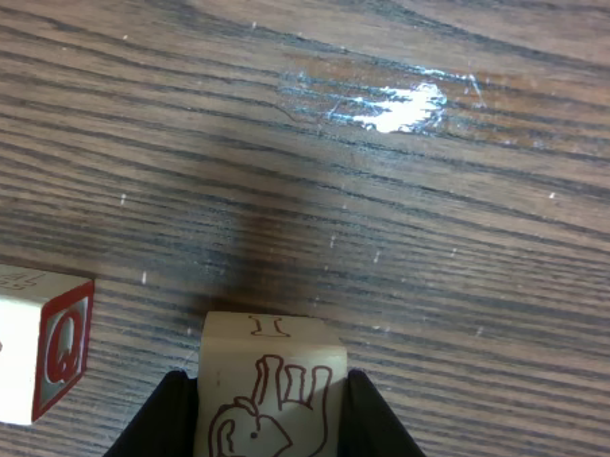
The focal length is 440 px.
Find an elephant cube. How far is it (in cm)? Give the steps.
Location: (274, 359)
Endpoints: (198, 394), (341, 402)
Size in pixels = sqrt((341 - 198)^2 + (402 - 394)^2) = 143 px
Physical size: about 2.7 cm
Distance = focal length * physical size / size in pixels = 440 * 2.7 / 143 = 8.3 cm
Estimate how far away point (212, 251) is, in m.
0.123
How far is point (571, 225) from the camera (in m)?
0.117
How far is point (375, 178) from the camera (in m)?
0.118
